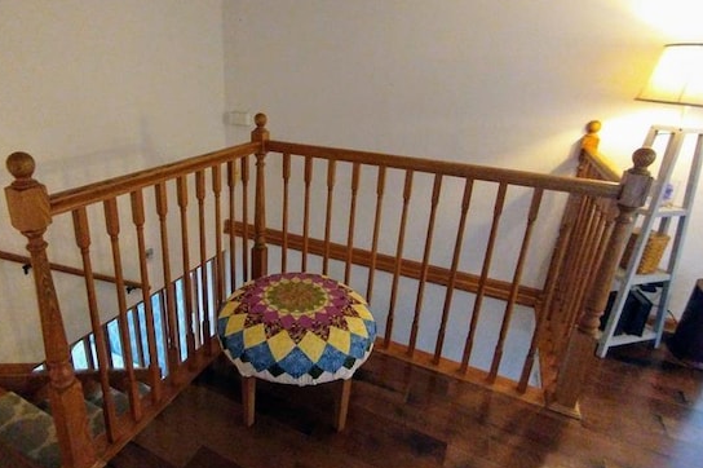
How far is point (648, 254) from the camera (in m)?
2.10
